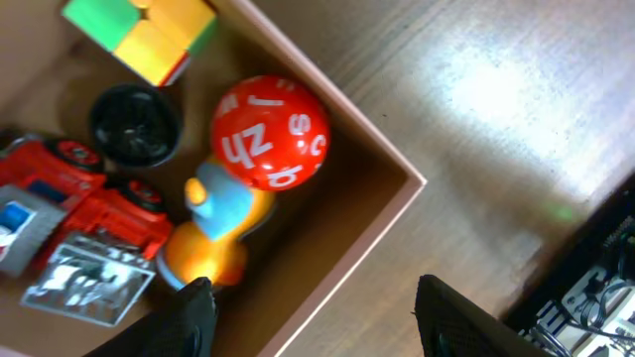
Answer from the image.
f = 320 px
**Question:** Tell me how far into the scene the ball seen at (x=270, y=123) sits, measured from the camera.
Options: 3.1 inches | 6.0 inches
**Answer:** 6.0 inches

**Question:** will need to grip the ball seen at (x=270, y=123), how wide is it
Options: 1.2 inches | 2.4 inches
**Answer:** 2.4 inches

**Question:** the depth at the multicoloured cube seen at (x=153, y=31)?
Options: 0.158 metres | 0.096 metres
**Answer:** 0.158 metres

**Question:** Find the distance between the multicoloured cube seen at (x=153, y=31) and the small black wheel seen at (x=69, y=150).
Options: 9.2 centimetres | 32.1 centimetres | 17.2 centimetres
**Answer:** 9.2 centimetres

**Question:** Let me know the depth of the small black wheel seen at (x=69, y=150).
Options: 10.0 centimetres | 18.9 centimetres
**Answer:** 18.9 centimetres

